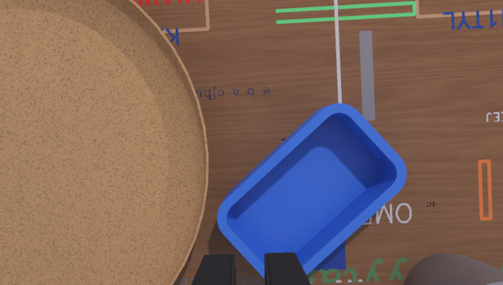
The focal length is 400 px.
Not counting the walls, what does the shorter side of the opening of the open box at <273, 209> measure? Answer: 4.8cm.
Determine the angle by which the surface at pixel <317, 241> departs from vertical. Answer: 0°.
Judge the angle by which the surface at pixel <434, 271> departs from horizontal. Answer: 83°.
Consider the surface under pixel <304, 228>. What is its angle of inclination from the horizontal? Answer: 0°.
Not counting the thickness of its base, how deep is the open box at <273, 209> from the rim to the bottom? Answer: 2.6cm.
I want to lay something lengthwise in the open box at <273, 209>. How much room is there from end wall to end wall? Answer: 8.6cm.
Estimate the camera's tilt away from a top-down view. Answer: 3°.
